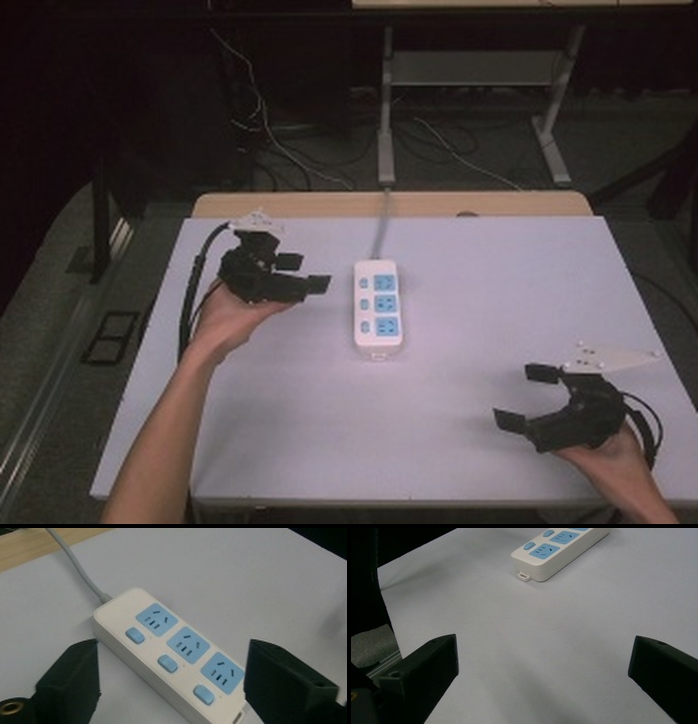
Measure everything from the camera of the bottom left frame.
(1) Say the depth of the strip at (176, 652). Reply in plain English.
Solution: The z-distance from the camera to the strip at (176, 652) is 9.5 in.
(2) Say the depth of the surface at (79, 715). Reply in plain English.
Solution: The z-distance from the camera to the surface at (79, 715) is 2.9 in.
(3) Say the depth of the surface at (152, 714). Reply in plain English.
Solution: The z-distance from the camera to the surface at (152, 714) is 8.9 in.
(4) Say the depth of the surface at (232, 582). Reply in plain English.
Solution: The z-distance from the camera to the surface at (232, 582) is 15.0 in.
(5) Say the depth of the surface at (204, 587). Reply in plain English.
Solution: The z-distance from the camera to the surface at (204, 587) is 14.1 in.
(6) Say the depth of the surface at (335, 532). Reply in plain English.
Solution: The z-distance from the camera to the surface at (335, 532) is 23.5 in.
